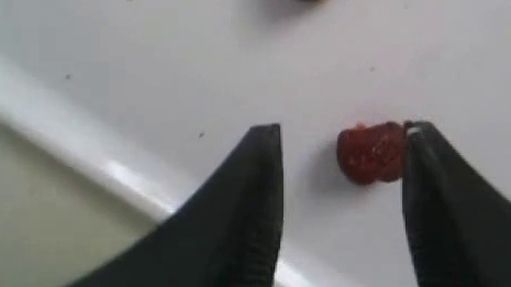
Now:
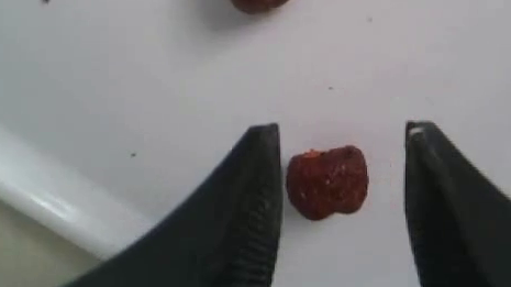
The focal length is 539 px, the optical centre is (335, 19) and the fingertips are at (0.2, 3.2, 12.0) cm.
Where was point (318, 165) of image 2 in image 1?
[365, 135]
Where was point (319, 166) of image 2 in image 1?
[366, 136]
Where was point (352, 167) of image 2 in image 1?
[394, 137]
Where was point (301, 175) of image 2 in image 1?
[350, 144]
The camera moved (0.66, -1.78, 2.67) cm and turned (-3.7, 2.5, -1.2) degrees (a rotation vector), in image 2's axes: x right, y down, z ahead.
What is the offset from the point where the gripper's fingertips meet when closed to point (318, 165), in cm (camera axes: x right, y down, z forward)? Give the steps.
Same point in image 1: (365, 135)
Lens distortion: small
Without the rotation = (365, 135) rotated by (3.7, -2.5, 1.2) degrees = (339, 99)
Shift in y = 99 − 165 = -66 px
Pixels from centre = 99 − 19 = 80 px
Depth = (focal length × move down − pixels from centre × move ahead) / shift = (539 × (-1.78) − 80 × 2.67) / (-66) = (-959.42 − 213.6) / (-66) = -1173.02 / (-66) = 17.8 cm
Right of the camera = (x − centre x) × depth / focal length = (318 − 335) × 17.8 / 539 = -0.6 cm
Down from the camera = (y − centre y) × depth / focal length = (165 − 19) × 17.8 / 539 = 4.8 cm
From the fingertips = (right, down, depth) − fingertips = (-0.6, 4.8, 17.8) − (0.2, 3.2, 12.0) = (-0.8, 1.6, 5.8) cm
Between the fingers? no
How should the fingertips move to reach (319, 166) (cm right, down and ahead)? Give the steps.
Same point in image 1: (366, 136)
Lens distortion: small
Without the rotation = (366, 136) rotated by (3.7, -2.5, 1.2) degrees = (340, 100)
Shift in y = 100 − 166 = -66 px
Pixels from centre = 100 − 19 = 81 px
Depth = (focal length × move down − pixels from centre × move ahead) / shift = (539 × (-1.78) − 81 × 2.67) / (-66) = (-959.42 − 216.27) / (-66) = -1175.69 / (-66) = 17.8 cm
Right of the camera = (x − centre x) × depth / focal length = (319 − 335) × 17.8 / 539 = -0.5 cm
Down from the camera = (y − centre y) × depth / focal length = (166 − 19) × 17.8 / 539 = 4.9 cm
From the fingertips = (right, down, depth) − fingertips = (-0.5, 4.9, 17.8) − (0.2, 3.2, 12.0) = (-0.7, 1.7, 5.8) cm
Between the fingers? no
